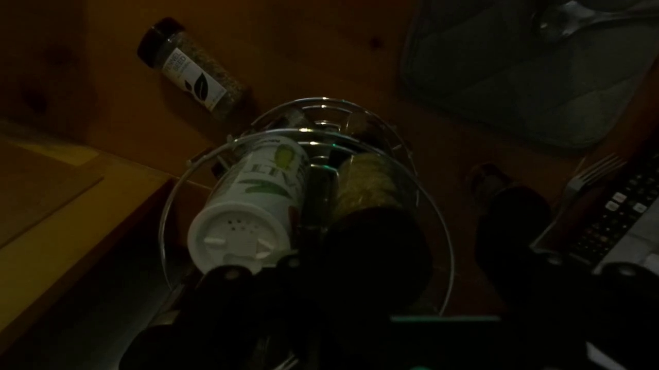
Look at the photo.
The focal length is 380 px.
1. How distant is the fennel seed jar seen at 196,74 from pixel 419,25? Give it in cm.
About 19.5 centimeters.
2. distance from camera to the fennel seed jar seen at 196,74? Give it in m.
About 0.316 meters.
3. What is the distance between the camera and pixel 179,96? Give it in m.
About 0.368 meters.
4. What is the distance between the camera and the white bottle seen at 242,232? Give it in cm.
About 15.2 centimeters.
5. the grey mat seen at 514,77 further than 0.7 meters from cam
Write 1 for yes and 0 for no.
0
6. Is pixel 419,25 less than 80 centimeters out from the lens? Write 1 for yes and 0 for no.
1
